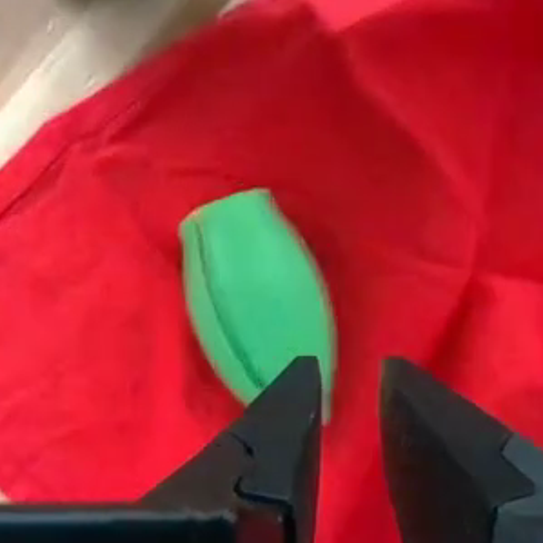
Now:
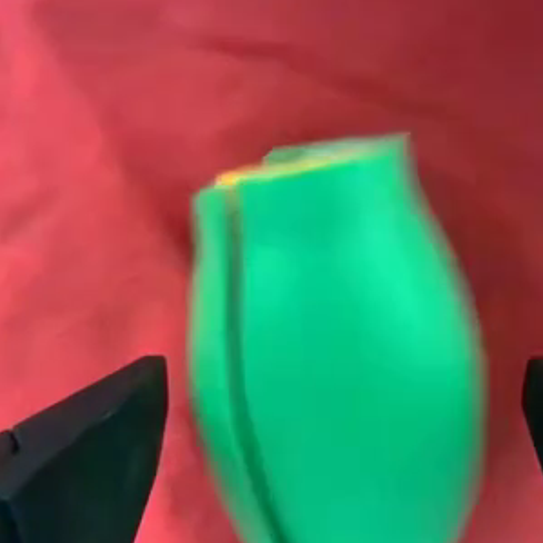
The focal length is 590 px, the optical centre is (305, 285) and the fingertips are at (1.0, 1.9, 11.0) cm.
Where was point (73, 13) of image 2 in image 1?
[111, 167]
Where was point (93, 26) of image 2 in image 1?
[120, 171]
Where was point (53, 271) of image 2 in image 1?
[108, 292]
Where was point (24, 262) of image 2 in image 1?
[91, 292]
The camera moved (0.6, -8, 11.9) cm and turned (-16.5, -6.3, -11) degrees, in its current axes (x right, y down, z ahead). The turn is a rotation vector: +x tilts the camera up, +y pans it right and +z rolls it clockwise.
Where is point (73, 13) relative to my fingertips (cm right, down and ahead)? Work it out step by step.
Match in image 1: (111, 167)
Lens distortion: small
With the camera's turn undone = (111, 167) rotated by (16.5, 6.3, 11) degrees = (208, -52)
Disparity in x = 208 - 73 = 135 px
Pixels from centre = 208 - 305 = -97 px
Depth = (focal length * move right - pixels from centre * move ahead) / disparity = (590 * 0.6 - (-97) * 11.9) / 135 = (354 - (-1154.3)) / 135 = 1508.3 / 135 = 11.2 cm
Right of the camera = (x - centre x) * depth / focal length = (73 - 305) * 11.2 / 590 = -4.4 cm
Down from the camera = (y - centre y) * depth / focal length = (13 - 285) * 11.2 / 590 = -5.2 cm
Offset = (right, down, depth) - fingertips = (-4.4, -5.2, 11.2) - (1.0, 1.9, 11.0) = (-5.4, -7.1, 0.2) cm
Between the fingers? no
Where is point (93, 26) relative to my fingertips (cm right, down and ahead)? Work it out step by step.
Match in image 1: (120, 171)
Lens distortion: small
With the camera's turn undone = (120, 171) rotated by (16.5, 6.3, 11) degrees = (217, -46)
Disparity in x = 217 - 93 = 124 px
Pixels from centre = 217 - 305 = -88 px
Depth = (focal length * move right - pixels from centre * move ahead) / disparity = (590 * 0.6 - (-88) * 11.9) / 124 = (354 - (-1047.2)) / 124 = 1401.2 / 124 = 11.3 cm
Right of the camera = (x - centre x) * depth / focal length = (93 - 305) * 11.3 / 590 = -4.1 cm
Down from the camera = (y - centre y) * depth / focal length = (26 - 285) * 11.3 / 590 = -5.0 cm
Offset = (right, down, depth) - fingertips = (-4.1, -5.0, 11.3) - (1.0, 1.9, 11.0) = (-5.1, -6.9, 0.3) cm
Between the fingers? no
